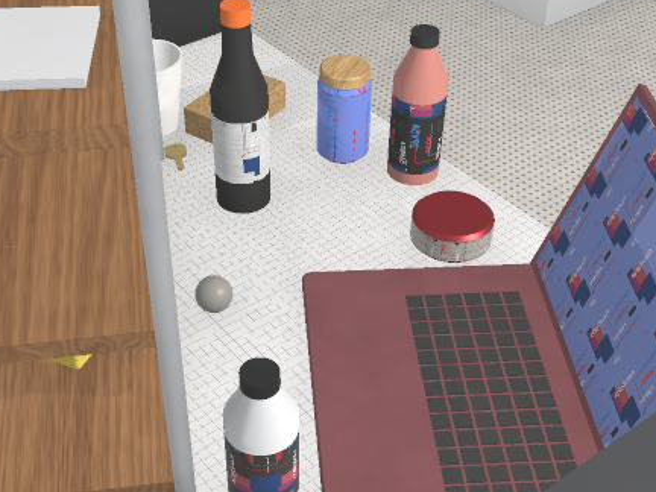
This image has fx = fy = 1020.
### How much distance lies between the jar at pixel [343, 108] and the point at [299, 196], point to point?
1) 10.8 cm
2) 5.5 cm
1)

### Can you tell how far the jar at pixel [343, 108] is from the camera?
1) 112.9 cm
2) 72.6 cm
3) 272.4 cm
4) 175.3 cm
1)

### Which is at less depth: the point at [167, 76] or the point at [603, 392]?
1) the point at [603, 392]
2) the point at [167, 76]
1)

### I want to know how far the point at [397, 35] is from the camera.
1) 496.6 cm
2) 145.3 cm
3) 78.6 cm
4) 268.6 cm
4)

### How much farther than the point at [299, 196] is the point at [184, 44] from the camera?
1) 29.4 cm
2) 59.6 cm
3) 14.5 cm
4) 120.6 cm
1)

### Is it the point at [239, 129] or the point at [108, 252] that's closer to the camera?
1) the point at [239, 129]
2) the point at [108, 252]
2)

